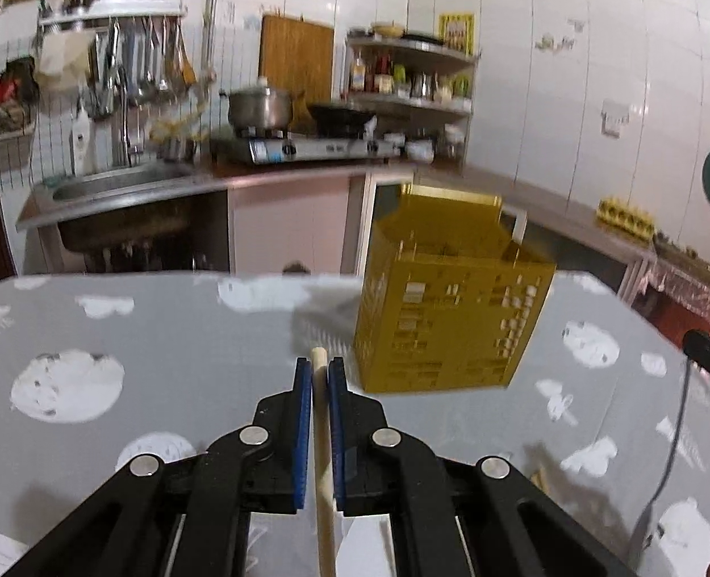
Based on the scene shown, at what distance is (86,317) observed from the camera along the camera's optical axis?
30.2 cm

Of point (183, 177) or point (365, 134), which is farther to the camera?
point (365, 134)

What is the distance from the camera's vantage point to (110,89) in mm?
735

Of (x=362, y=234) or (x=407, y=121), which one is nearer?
(x=362, y=234)

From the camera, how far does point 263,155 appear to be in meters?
1.033

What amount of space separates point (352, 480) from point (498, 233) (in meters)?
0.309

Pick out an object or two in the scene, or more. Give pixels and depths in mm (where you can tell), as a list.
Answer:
- yellow holder (449, 318): 269 mm
- table (183, 341): 309 mm
- chopstick (326, 517)

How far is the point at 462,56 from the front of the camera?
1.568 metres

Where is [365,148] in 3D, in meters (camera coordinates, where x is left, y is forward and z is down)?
(-0.051, 1.360, -0.571)

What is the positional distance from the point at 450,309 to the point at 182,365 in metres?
0.233

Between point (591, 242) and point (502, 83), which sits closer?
point (591, 242)

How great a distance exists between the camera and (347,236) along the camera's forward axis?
1480 millimetres

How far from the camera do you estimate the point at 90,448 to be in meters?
0.182

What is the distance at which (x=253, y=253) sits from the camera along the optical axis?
1.139m

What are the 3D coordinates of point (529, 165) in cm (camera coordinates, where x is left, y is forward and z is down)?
(-96.0, 165.3, -65.2)

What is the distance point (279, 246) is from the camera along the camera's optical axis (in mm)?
1220

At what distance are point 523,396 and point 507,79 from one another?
1.891m

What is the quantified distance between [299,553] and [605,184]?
1899 mm
